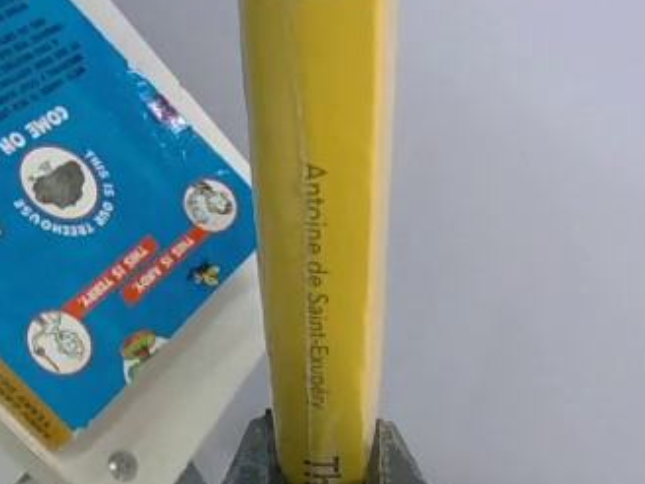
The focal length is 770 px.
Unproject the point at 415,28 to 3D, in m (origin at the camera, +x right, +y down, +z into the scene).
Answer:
(0.063, -0.143, 0.536)

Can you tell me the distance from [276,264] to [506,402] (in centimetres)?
52.3

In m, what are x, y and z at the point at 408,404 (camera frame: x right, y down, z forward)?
(0.071, 0.134, 0.624)

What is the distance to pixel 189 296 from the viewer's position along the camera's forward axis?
0.31 metres

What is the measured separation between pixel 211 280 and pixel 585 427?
0.35 metres

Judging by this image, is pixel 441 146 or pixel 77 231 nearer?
pixel 77 231

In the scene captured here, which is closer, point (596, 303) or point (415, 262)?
point (596, 303)

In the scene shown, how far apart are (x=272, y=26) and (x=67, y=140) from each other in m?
0.24

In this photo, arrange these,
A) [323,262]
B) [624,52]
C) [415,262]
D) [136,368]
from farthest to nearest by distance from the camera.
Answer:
[415,262]
[624,52]
[136,368]
[323,262]

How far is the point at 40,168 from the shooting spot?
0.943ft

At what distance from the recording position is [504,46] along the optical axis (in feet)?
1.68

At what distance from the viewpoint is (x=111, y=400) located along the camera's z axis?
0.869 ft

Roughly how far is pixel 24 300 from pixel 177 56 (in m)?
0.42

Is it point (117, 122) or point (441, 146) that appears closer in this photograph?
point (117, 122)

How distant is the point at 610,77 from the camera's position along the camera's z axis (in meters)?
0.48

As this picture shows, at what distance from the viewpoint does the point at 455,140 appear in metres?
0.54

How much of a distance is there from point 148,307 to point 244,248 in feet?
0.20

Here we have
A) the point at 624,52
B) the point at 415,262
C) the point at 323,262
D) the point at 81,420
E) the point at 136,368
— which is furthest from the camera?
the point at 415,262

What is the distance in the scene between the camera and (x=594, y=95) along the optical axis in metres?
0.49

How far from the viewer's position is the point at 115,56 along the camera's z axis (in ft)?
1.10

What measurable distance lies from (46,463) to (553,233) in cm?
37.6

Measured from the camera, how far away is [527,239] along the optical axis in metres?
0.54

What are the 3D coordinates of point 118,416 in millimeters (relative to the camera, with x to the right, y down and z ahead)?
(-77, 66, 287)
